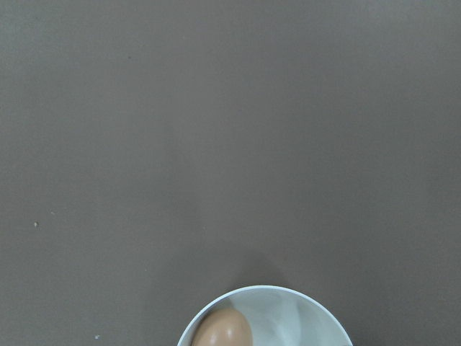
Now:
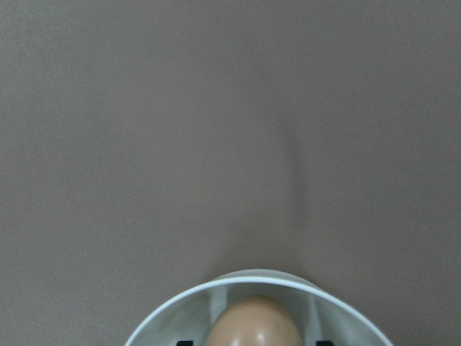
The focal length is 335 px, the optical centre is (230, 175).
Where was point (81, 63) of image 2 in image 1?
[156, 144]
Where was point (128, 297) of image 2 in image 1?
[174, 301]
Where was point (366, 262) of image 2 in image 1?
[330, 283]
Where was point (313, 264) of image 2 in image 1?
[297, 284]
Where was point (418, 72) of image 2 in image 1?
[364, 171]
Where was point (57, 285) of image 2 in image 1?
[124, 291]
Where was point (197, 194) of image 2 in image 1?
[226, 235]
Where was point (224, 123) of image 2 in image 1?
[247, 191]
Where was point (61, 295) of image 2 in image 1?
[126, 298]
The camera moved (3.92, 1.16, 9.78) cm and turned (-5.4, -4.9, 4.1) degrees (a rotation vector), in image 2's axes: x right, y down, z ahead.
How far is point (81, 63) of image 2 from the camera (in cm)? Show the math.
In image 1: (156, 144)
Lens distortion: small
With the camera's turn undone = (156, 144) rotated by (5.4, 4.9, -4.1) degrees = (182, 117)
Parallax in x = 182 - 81 = 101 px
Pixels from centre = 182 - 230 = -48 px
Depth = (focal length * move right - pixels from centre * move ahead) / parallax = (335 * 3.92 - (-48) * 9.78) / 101 = (1313.2 - (-469.44)) / 101 = 1782.64 / 101 = 17.6 cm
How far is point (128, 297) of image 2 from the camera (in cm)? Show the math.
In image 1: (174, 301)
Lens distortion: small
With the camera's turn undone = (174, 301) rotated by (5.4, 4.9, -4.1) degrees = (212, 268)
Parallax in x = 212 - 128 = 84 px
Pixels from centre = 212 - 230 = -18 px
Depth = (focal length * move right - pixels from centre * move ahead) / parallax = (335 * 3.92 - (-18) * 9.78) / 84 = (1313.2 - (-176.04)) / 84 = 1489.24 / 84 = 17.7 cm
